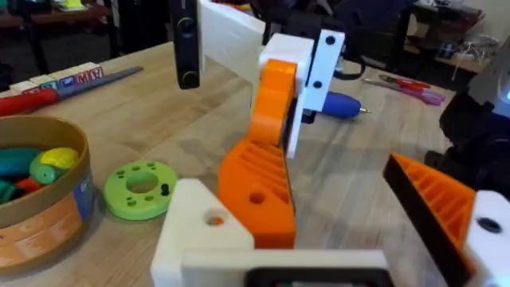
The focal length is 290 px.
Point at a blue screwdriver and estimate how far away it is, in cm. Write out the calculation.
Position in the image: (343, 107)
Edges: (344, 118), (350, 96)
Apparent size = sqrt((350 - 344)^2 + (118 - 96)^2) = 23 px
Physical size: about 4.4 cm
Distance from the camera = focal length * physical size / apparent size = 290 * 4.4 / 23 = 55.5 cm
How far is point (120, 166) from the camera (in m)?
0.404
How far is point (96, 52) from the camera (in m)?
2.780
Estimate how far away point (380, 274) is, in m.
0.083
